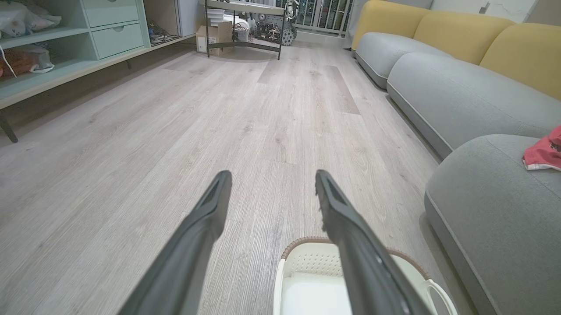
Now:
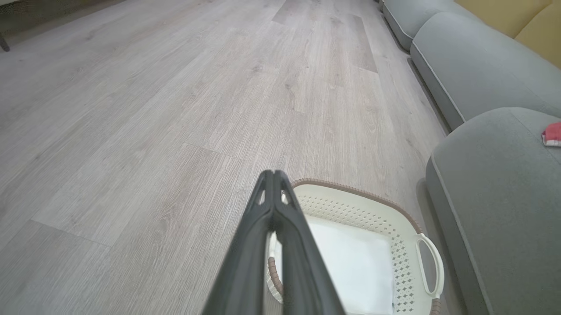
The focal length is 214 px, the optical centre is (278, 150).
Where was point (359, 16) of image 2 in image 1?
[336, 65]
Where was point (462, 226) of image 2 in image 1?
[471, 261]
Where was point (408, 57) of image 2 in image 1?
[386, 94]
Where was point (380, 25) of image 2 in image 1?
[356, 70]
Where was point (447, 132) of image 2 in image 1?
[438, 161]
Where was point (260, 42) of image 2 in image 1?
[249, 103]
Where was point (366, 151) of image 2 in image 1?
[362, 193]
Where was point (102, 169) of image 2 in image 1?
[104, 251]
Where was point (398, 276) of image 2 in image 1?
out of view
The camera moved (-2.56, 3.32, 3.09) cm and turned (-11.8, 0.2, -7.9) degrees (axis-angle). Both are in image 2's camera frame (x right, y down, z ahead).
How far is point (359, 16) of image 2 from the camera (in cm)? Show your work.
Same point in image 1: (336, 65)
Lens distortion: small
With the camera's turn undone = (336, 65) rotated by (11.8, -0.2, 7.9) degrees = (357, 19)
Shift in y = 19 - 16 = 3 px, too small to triangulate
Estimated depth ≈ 207.8 cm
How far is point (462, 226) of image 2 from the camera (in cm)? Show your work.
Same point in image 1: (471, 261)
Lens distortion: too large to triangulate
Estimated depth ≈ 48.9 cm
